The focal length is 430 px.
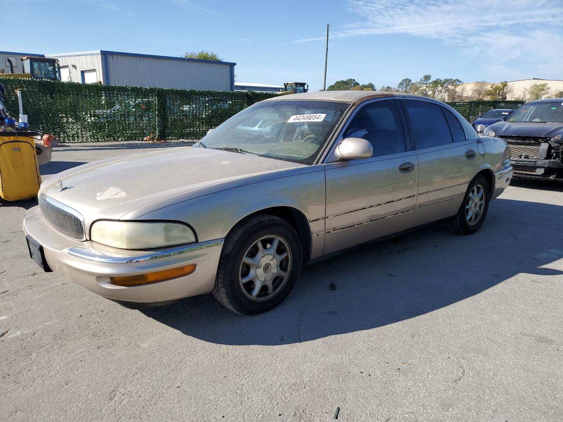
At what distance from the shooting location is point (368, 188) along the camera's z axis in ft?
12.0

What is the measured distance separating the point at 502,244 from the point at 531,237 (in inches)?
22.7

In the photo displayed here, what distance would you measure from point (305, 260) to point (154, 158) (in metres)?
1.60

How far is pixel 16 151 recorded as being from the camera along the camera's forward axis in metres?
5.95

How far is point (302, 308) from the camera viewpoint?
3.28 meters

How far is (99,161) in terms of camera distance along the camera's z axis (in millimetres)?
4066

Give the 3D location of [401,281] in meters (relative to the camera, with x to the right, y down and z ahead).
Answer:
(1.08, 0.63, 3.83)

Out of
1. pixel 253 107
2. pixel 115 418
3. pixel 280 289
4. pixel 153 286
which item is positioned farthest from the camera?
pixel 253 107

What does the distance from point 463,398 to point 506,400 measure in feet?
0.75

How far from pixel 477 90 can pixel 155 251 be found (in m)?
63.9

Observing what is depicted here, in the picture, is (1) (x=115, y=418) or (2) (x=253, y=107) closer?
(1) (x=115, y=418)

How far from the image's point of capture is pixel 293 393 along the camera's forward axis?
2.34 m

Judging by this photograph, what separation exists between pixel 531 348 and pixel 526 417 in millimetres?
768

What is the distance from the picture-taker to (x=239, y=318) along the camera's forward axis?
312 cm

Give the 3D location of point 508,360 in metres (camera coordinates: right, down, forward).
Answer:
(1.42, 0.94, 2.68)

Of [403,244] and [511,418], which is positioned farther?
[403,244]

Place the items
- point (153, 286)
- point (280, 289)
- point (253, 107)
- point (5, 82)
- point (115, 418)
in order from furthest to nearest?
point (5, 82), point (253, 107), point (280, 289), point (153, 286), point (115, 418)

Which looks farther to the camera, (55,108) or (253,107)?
(55,108)

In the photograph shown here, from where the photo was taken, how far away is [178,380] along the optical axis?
2.43 meters

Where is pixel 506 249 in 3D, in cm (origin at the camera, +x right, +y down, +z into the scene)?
(249, 43, 475)

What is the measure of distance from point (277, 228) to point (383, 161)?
133cm

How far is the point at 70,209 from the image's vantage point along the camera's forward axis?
9.34 ft

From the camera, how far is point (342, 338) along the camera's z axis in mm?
2875
